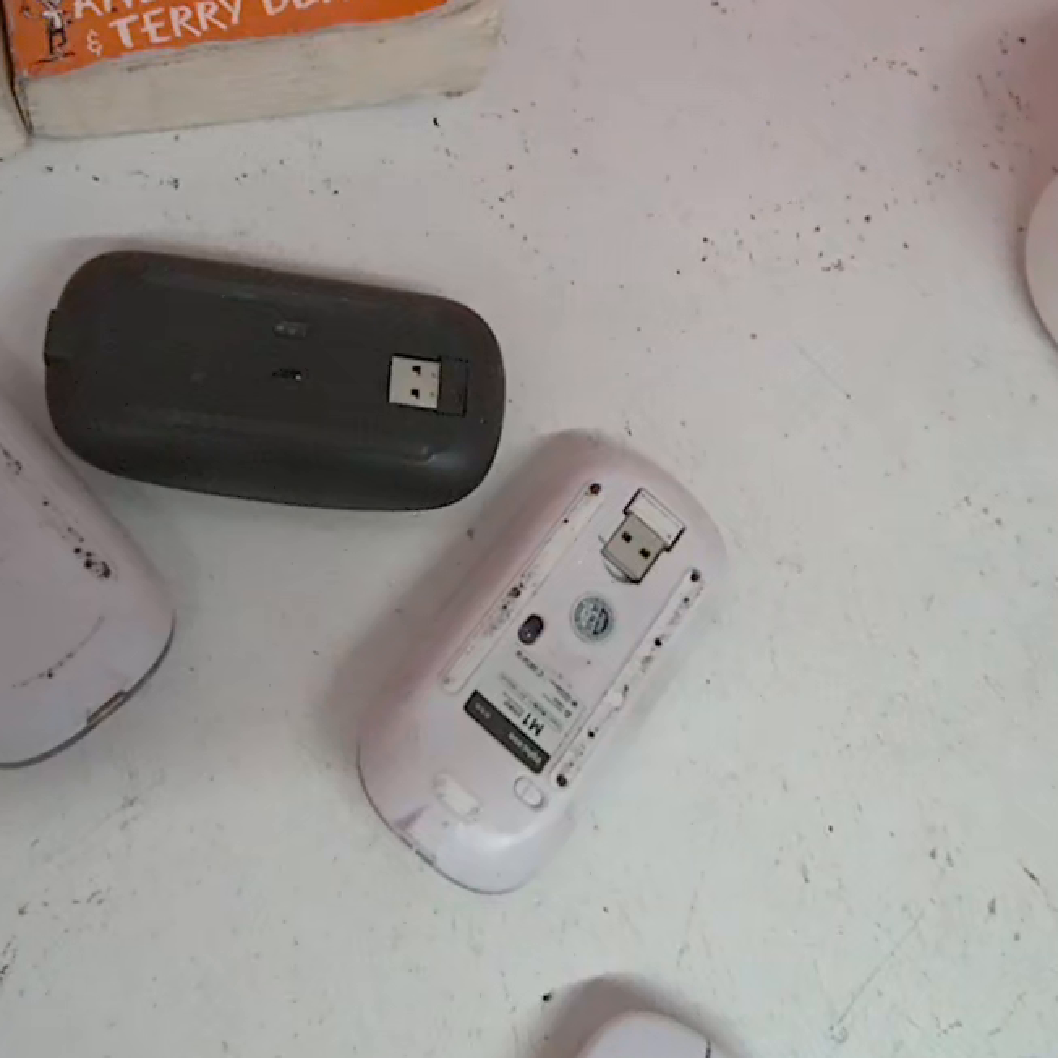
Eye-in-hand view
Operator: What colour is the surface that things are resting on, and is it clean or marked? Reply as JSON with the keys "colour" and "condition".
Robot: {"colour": "white", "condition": "marked"}
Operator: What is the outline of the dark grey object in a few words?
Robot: Long with rounded ends
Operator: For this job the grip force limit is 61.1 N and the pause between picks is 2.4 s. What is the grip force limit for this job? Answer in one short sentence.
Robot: The grip force limit is 61.1 N.
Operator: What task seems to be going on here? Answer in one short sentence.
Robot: Computer mice seem to be getting picked up or sorted.
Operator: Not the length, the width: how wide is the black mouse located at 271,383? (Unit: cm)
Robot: approx. 5.5 centimetres
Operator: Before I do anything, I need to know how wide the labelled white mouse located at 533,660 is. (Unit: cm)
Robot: approx. 5.2 centimetres
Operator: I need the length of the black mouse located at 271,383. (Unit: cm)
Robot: approx. 11.1 centimetres
